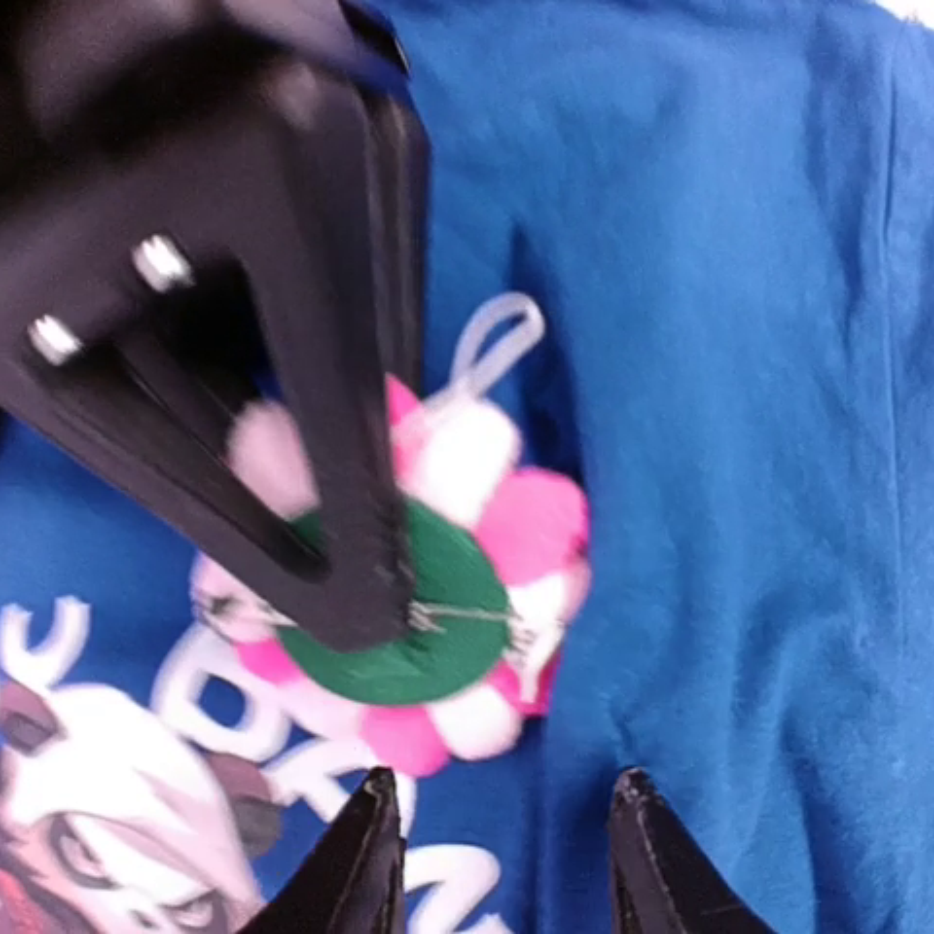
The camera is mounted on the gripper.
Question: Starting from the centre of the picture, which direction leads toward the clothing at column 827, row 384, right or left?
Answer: Right

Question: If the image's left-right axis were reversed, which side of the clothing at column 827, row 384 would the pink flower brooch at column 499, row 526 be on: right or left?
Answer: Right

